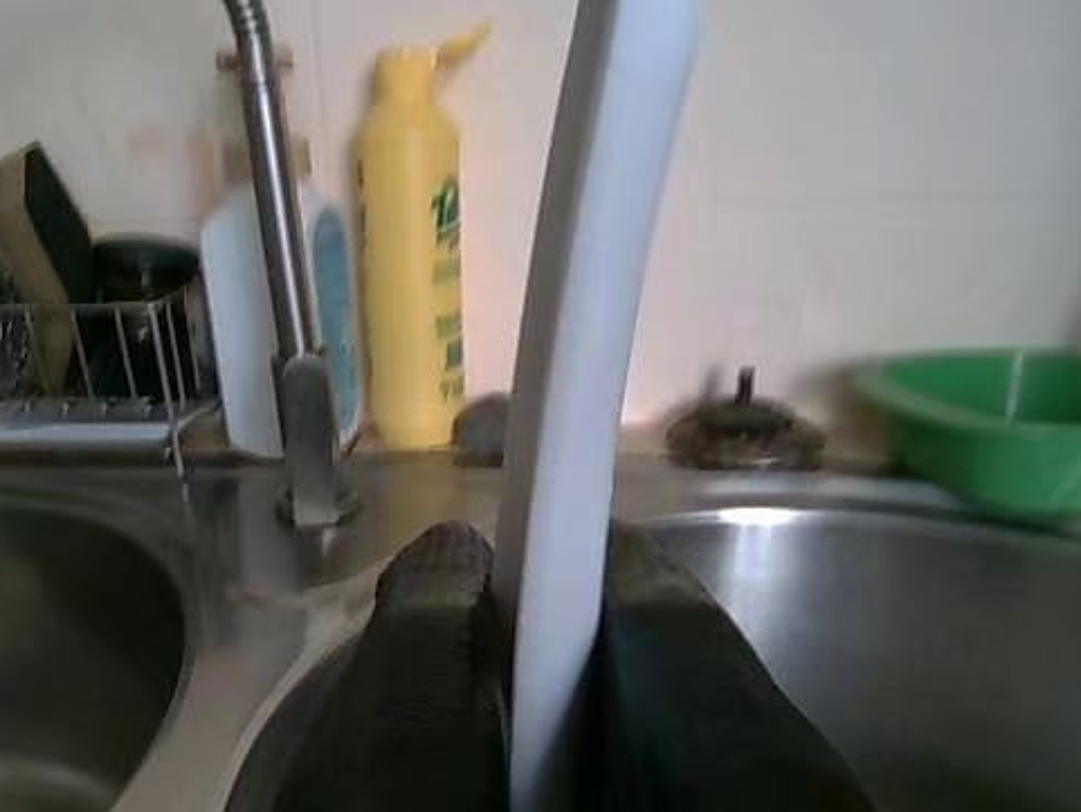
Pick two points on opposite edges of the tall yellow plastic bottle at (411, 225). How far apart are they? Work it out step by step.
Physical span ~ 18.9 cm
Endpoints: (397, 449), (424, 45)
Span in the image = sqrt((424 - 397)**2 + (449 - 45)**2) = 405 px
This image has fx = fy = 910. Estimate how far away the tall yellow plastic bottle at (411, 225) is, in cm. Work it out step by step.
Depth = focal length * physical span / span in the image = 910 * 18.9 / 405 = 42.5 cm
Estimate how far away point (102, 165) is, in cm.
46.7
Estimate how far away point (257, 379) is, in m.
0.436
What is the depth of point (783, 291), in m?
0.454
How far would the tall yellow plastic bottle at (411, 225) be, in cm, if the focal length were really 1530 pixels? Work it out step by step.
Depth = focal length * physical span / span in the image = 1530 * 18.9 / 405 = 71.4 cm
